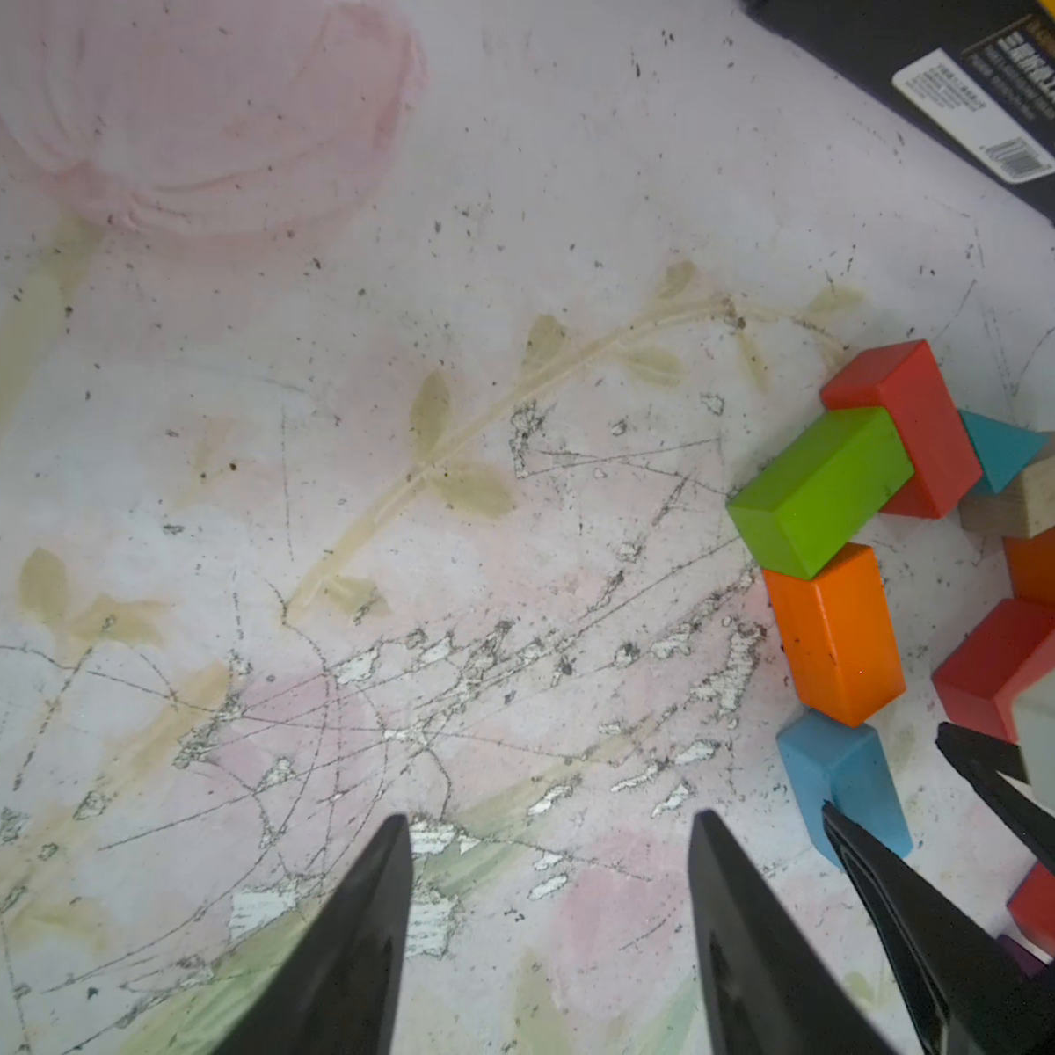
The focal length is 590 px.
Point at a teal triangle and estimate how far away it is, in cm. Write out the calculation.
Location: (1006, 445)
Edges: (984, 489), (1004, 423)
Apparent span = sqrt((1004 - 984)^2 + (489 - 423)^2) = 69 px
Real span: about 2.7 cm
Depth = focal length * real span / apparent span = 590 * 2.7 / 69 = 23.1 cm
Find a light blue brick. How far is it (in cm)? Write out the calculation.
Location: (836, 756)
Edges: (797, 802), (889, 772)
Apparent span = sqrt((889 - 797)^2 + (802 - 772)^2) = 97 px
Real span: about 3.8 cm
Depth = focal length * real span / apparent span = 590 * 3.8 / 97 = 23.1 cm
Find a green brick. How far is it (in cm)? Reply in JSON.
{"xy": [830, 481], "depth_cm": 21.1}
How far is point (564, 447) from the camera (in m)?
0.208
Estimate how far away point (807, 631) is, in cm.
22.6
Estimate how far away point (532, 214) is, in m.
0.197
